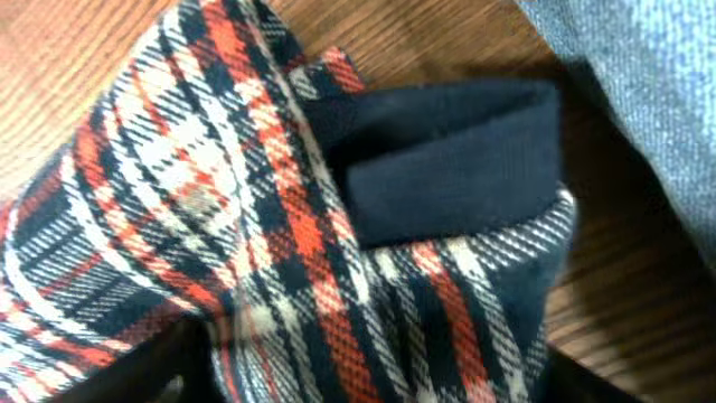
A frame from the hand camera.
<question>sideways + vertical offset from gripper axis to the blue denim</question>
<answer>3.7 centimetres to the right; 7.0 centimetres up.</answer>
